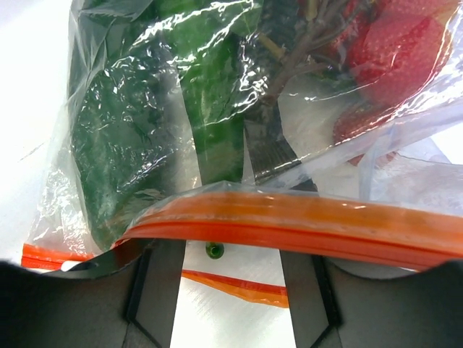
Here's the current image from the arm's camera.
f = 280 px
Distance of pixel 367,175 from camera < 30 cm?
yes

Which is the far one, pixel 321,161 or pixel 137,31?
pixel 321,161

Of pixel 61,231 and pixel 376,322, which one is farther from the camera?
pixel 61,231

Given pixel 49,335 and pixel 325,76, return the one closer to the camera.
pixel 49,335

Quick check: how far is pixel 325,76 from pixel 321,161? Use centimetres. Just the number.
5.0

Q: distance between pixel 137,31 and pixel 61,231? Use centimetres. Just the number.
12.3

